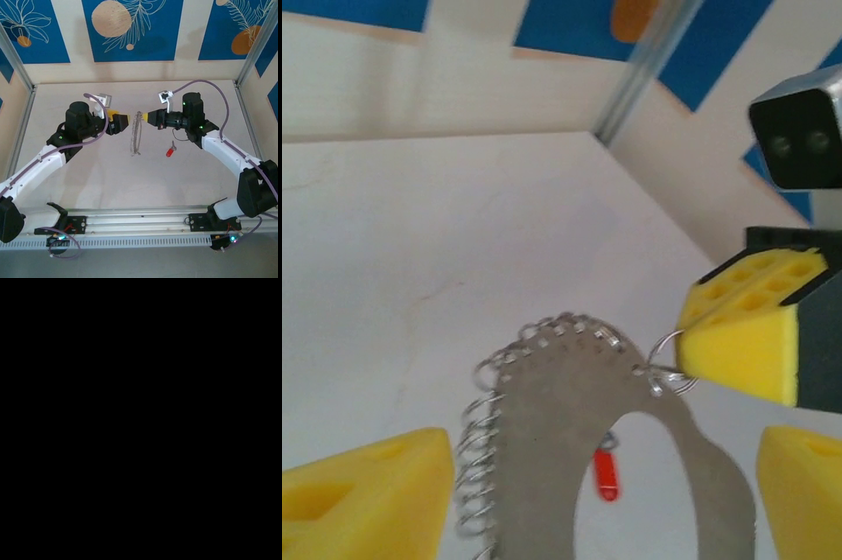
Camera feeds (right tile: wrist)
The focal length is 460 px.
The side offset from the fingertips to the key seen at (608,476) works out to 6 mm right.
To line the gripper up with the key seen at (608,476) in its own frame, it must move 257 mm down.
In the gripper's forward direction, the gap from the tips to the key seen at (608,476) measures 217 mm.
